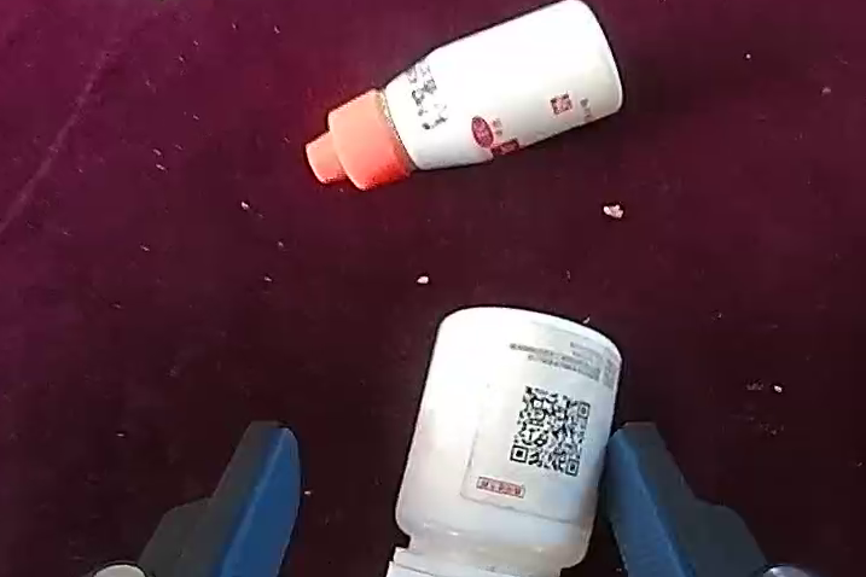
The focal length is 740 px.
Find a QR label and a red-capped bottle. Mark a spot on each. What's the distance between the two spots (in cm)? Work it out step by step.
QR label: pixel (554, 431), depth ≈ 10.8 cm
Red-capped bottle: pixel (483, 98), depth ≈ 14.2 cm
Difference in the image plane ≈ 5.7 cm
Depth difference = 14.2 - 10.8 = 3.4 cm
Total distance = √(difference in the image plane² + depth difference²) = √(5.7² + 3.4²) = 6.6 cm
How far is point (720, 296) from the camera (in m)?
0.134
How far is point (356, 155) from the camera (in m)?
0.152
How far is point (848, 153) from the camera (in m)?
0.142
